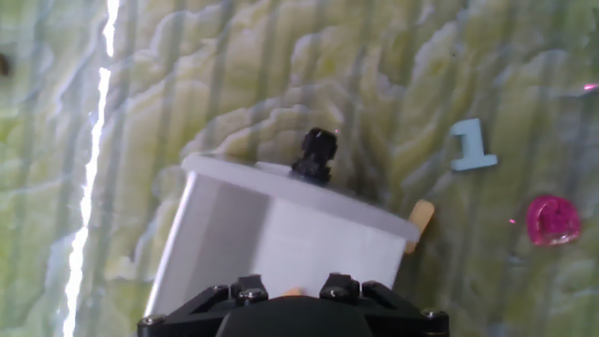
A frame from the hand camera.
Any idea how far point x=532, y=36 is from point x=429, y=146? I need it in meters.
About 0.125 meters.
What is the distance between the camera and point x=532, y=36? I need it in meters.
I'd say 0.359 meters.
I'm wondering how far point x=19, y=271 is from point x=399, y=272. I need it in meters.
I'd say 0.347 meters.
Find the depth of point x=19, y=271. I need it in meters.
Depth: 0.389 meters.
how far is it point x=274, y=263 to point x=551, y=156
I need it in meters.
It's about 0.259 meters.
From where this photo was taken, how far away is point x=274, y=263? I need it in meters.
Roughly 0.380 meters.
Estimate the distance from the camera to point x=429, y=146. I need it in meters.
Roughly 0.369 meters from the viewpoint.
Guess how far point x=551, y=156 is from the lens. I need it in meters.
It's about 0.366 meters away.
